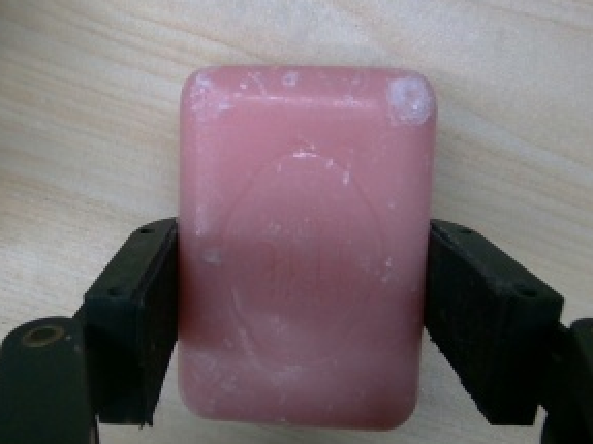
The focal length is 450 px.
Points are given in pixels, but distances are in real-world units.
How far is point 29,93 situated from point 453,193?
115mm

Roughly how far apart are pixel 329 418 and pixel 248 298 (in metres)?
0.027

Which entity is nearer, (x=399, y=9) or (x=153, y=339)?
(x=153, y=339)

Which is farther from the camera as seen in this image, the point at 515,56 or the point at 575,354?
the point at 515,56

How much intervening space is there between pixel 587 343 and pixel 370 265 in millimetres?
33

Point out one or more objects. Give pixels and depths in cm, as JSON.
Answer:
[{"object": "pink soap bar", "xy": [300, 244], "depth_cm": 8.0}]

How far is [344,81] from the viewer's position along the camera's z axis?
0.260 ft

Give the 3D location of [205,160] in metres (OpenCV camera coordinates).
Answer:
(-0.016, -0.011, 0.079)

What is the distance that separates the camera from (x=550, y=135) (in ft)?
0.391

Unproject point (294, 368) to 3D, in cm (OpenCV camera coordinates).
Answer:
(-0.1, 2.7, 8.2)

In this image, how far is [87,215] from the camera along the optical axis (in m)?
0.119

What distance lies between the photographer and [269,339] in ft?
0.268

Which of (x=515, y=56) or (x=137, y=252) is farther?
(x=515, y=56)

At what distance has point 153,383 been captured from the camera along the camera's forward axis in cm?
7.3

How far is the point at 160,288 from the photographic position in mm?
75

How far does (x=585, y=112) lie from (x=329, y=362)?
93mm

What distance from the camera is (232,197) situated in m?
0.079

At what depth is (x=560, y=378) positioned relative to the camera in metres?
0.070
